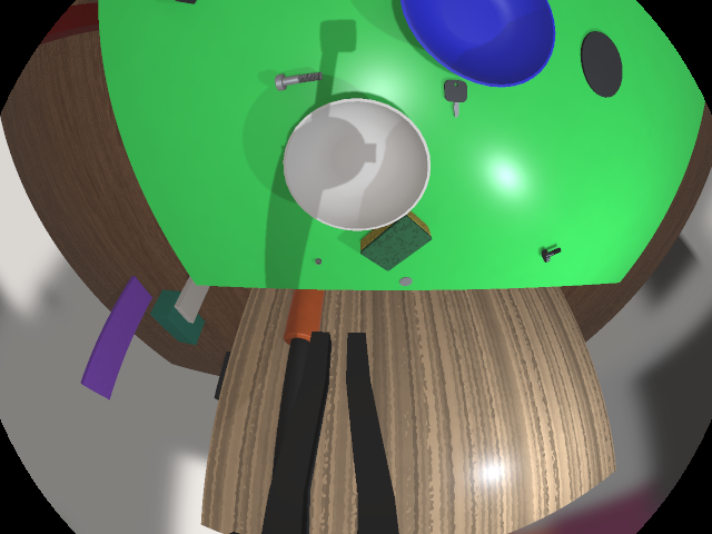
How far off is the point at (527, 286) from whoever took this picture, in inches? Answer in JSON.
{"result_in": 17.1}

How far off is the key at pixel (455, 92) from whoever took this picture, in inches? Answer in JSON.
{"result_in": 7.8}

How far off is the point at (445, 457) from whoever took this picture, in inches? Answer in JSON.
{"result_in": 16.3}

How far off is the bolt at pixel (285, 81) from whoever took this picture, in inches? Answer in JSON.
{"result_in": 7.4}

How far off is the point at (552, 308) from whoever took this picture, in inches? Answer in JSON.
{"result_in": 26.9}

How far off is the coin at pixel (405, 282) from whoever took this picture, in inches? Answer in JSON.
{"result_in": 16.8}

